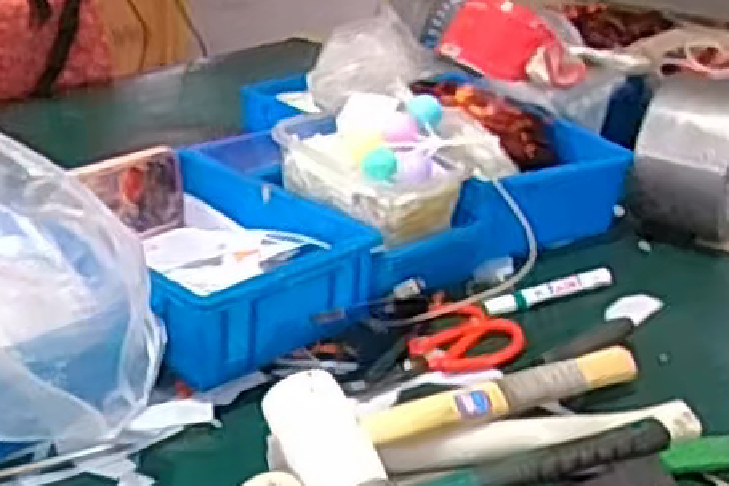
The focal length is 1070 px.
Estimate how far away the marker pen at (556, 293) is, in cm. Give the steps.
Opposite edges: (486, 309), (612, 273)
Physical span across the view ≈ 11.6 cm
Span in pixels = √((612 − 486)² + (309 − 273)²) = 131 px
Depth = focal length × physical span ÷ span in pixels = 1070 × 11.6 ÷ 131 = 94.7 cm
